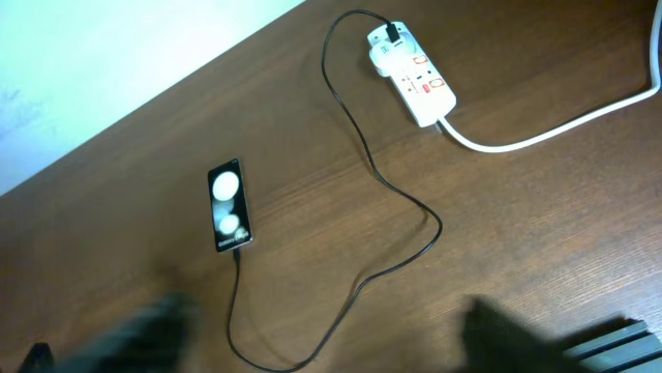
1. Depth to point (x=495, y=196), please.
About 45.4 centimetres
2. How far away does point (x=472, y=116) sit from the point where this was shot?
About 50.3 centimetres
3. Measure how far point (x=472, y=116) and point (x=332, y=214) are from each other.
About 25.8 centimetres
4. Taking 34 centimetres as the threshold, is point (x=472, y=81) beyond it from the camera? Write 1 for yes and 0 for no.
1
